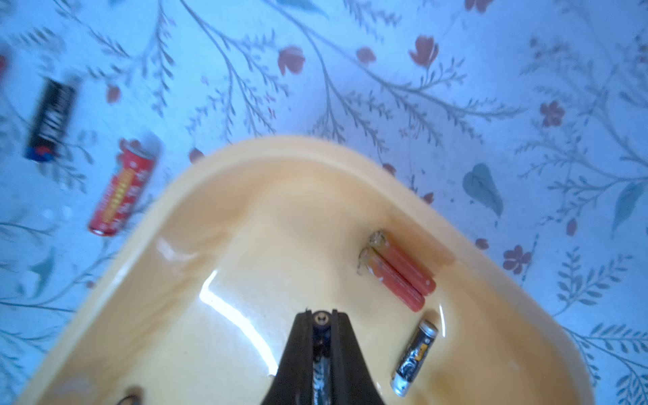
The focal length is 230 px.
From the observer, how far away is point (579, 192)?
0.135 metres

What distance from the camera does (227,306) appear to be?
0.446 ft

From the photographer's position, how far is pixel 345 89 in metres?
0.131

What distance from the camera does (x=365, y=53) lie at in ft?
0.423

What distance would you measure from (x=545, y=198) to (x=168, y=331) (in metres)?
0.237

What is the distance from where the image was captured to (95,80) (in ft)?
0.426

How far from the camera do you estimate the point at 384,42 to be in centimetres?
12.8

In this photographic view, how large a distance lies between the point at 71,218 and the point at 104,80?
0.079 metres

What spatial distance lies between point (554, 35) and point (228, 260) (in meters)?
0.222

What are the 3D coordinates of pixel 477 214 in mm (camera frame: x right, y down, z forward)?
(94, 9, 136)

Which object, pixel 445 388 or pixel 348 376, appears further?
pixel 445 388

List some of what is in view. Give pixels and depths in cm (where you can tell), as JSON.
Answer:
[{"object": "dark thin cylindrical battery", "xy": [321, 351], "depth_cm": 7.8}, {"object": "shallow yellow-orange plastic storage box", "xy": [246, 197]}]

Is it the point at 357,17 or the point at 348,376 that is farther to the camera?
the point at 357,17

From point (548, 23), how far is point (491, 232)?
115mm

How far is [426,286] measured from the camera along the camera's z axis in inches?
4.99

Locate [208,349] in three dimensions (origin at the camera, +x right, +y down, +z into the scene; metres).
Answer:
(-0.069, 0.086, 0.138)

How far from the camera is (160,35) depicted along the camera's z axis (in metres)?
0.128
